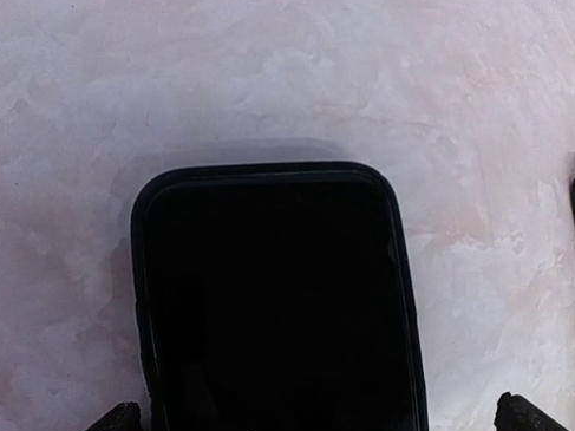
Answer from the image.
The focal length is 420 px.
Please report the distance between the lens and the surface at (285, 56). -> It's roughly 133mm from the lens.
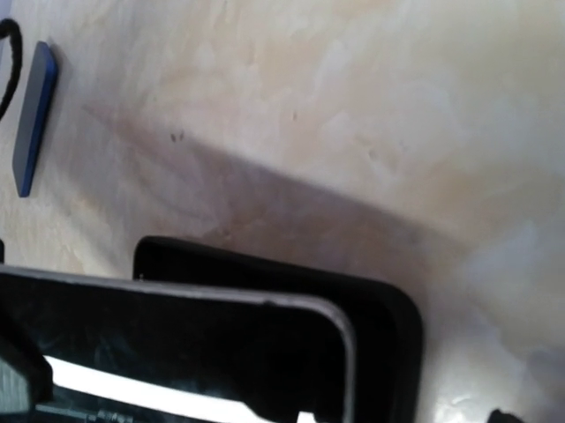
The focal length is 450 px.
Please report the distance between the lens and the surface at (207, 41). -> It's roughly 198mm from the lens.
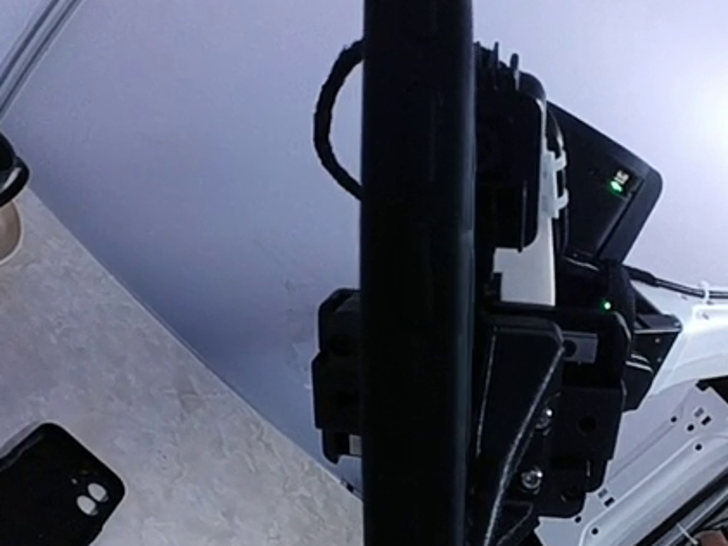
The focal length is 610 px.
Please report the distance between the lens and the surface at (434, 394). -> It's roughly 63mm from the lens.
